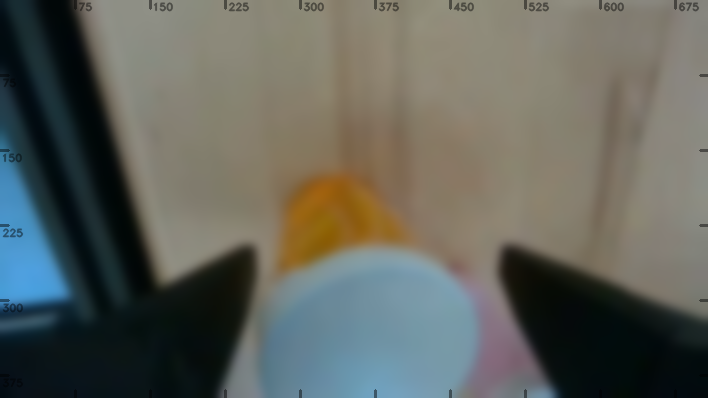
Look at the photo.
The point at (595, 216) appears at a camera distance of 150 mm.
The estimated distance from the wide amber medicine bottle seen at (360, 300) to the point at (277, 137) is 74 mm.
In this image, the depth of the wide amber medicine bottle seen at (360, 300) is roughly 65 mm.
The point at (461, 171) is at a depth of 135 mm.
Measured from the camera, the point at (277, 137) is 121 mm away.
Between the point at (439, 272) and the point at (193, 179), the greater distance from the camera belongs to the point at (193, 179).
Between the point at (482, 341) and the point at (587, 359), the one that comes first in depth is the point at (587, 359).
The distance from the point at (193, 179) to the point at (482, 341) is 144 mm.
